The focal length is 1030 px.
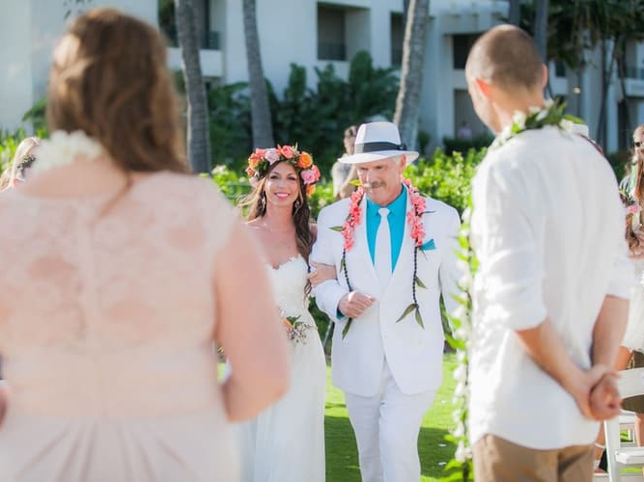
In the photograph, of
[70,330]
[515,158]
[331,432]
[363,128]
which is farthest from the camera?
[331,432]

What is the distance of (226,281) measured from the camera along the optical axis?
2.68m

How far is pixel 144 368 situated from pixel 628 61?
52.7 metres

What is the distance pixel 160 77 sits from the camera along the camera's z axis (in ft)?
8.75

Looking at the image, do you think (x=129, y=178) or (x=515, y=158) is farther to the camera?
(x=515, y=158)

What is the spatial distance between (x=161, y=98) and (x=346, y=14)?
37.9 m

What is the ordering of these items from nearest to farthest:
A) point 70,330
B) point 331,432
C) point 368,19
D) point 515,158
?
point 70,330
point 515,158
point 331,432
point 368,19

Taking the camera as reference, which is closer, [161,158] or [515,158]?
[161,158]

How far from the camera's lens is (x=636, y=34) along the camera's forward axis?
4197 cm

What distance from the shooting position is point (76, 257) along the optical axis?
103 inches

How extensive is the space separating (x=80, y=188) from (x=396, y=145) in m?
3.98

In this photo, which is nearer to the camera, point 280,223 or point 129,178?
point 129,178

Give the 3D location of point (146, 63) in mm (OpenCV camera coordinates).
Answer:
(-450, -456, 2644)

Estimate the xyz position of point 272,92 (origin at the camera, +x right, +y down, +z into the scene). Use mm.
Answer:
(-1660, -5029, 34836)

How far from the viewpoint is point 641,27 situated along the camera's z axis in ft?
136

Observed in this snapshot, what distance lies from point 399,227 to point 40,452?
151 inches

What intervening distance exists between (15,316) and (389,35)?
1497 inches

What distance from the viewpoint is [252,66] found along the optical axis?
2326 centimetres

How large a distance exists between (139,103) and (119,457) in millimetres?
915

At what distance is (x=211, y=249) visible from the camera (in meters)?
2.67

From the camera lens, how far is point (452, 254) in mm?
6188

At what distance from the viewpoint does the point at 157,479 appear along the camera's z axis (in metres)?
2.70

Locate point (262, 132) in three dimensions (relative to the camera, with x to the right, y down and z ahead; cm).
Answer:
(-134, -244, 2318)
